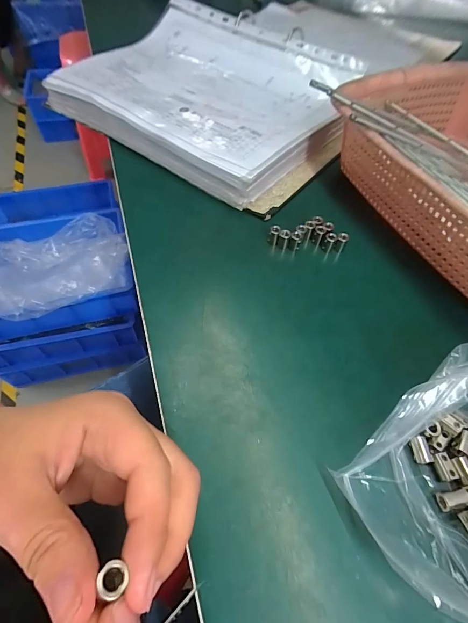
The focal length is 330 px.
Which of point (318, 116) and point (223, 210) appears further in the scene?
point (318, 116)

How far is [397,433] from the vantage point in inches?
7.08

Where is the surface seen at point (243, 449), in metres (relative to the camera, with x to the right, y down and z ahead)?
(0.006, 0.084, 0.200)

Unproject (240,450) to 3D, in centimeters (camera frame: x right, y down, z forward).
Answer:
(0.4, 8.5, 20.0)

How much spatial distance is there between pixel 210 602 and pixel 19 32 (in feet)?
6.292

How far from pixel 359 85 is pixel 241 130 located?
4.78 inches

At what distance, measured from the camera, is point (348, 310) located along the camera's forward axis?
0.269 meters

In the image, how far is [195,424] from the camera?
20.9 centimetres

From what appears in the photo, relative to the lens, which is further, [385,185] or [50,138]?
[50,138]

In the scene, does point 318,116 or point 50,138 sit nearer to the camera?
point 318,116

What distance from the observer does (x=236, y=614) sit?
15.7 centimetres

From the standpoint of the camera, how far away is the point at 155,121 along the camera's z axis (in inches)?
13.48

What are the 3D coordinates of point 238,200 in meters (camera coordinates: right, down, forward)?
(0.004, -0.107, 0.315)

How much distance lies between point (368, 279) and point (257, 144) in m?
0.173

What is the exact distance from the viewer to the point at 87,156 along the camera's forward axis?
1.324 metres

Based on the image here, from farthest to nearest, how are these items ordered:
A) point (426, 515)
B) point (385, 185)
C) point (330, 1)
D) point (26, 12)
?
1. point (26, 12)
2. point (330, 1)
3. point (385, 185)
4. point (426, 515)

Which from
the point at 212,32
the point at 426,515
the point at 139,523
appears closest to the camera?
the point at 139,523

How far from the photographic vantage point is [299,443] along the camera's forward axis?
0.665ft

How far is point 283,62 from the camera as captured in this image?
1.351ft

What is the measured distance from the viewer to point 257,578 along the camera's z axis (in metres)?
0.166

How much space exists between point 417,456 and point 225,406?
0.119 m

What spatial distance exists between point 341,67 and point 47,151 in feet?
4.954

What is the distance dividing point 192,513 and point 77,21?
72.47 inches
